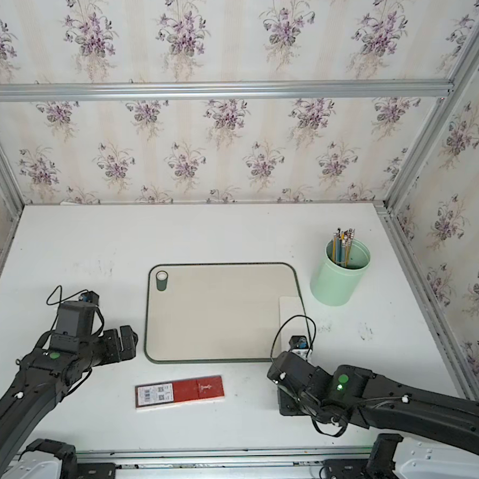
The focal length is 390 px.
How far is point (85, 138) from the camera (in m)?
1.11
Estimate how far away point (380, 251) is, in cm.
113.2
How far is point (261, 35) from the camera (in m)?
0.90
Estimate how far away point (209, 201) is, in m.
1.27
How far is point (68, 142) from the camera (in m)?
1.11
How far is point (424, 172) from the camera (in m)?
1.14
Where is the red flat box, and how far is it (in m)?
(189, 391), 0.848 m
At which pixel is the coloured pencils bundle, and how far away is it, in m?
(342, 239), 0.907 m
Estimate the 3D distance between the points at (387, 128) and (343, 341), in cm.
59.8
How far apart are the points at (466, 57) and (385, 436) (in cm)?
85.6
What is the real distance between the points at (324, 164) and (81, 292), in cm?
80.2
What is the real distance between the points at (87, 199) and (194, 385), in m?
0.69
